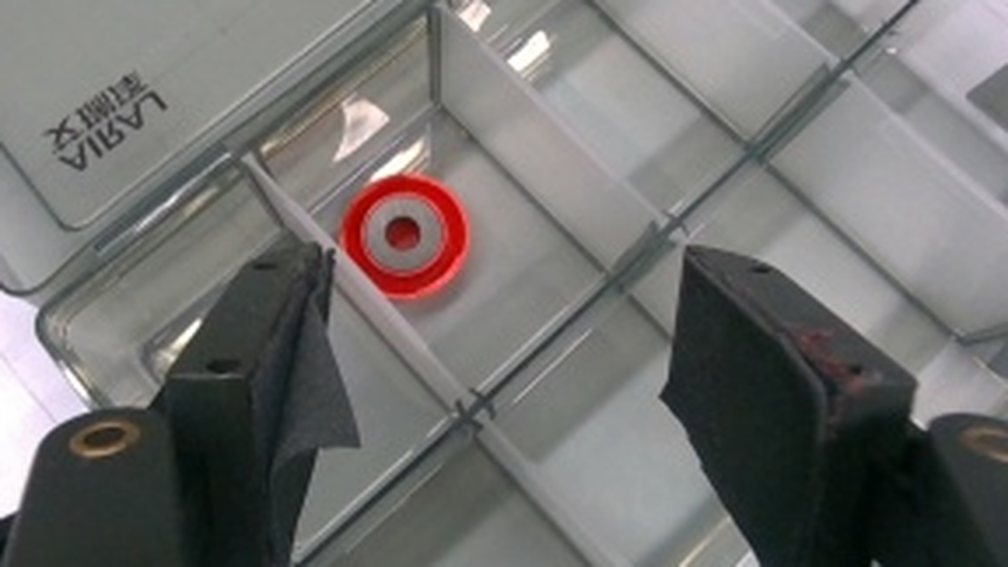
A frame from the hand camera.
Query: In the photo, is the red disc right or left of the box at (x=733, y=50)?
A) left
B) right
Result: A
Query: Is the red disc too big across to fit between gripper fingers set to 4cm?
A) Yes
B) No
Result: B
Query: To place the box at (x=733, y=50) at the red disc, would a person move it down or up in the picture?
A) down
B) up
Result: A
